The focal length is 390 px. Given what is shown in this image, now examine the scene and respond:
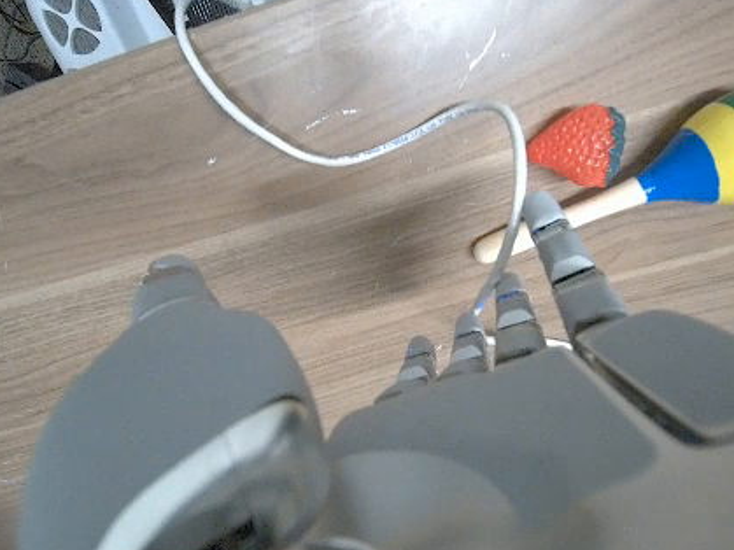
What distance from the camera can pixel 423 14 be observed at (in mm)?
219

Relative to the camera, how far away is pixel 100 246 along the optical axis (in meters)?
0.269

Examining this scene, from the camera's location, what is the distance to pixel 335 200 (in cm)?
26.2

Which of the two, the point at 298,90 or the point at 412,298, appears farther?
the point at 412,298

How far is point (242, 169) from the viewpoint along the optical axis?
9.87 inches

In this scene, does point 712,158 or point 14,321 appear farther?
point 14,321

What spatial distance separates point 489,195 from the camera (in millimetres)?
264

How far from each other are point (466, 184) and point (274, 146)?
0.418 ft

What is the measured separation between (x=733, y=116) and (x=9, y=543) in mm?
691

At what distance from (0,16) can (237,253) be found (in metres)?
1.258

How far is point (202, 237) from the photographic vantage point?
0.884 feet

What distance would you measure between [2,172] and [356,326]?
251 millimetres

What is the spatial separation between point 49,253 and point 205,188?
0.402 ft

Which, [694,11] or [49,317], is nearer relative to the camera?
[694,11]

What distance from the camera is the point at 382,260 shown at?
28.1 cm

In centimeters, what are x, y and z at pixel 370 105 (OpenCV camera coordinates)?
(0.2, -9.5, 23.8)

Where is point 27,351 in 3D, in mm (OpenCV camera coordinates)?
(-267, 55, 303)

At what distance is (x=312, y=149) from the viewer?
0.812 feet

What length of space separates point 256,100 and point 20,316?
0.238m

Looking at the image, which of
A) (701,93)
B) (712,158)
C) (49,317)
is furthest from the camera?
(49,317)

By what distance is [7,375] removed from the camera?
1.027 ft

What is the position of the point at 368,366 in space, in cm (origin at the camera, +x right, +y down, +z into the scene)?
(0.1, 7.0, 32.2)

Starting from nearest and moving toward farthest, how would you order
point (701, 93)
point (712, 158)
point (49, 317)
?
point (712, 158)
point (701, 93)
point (49, 317)
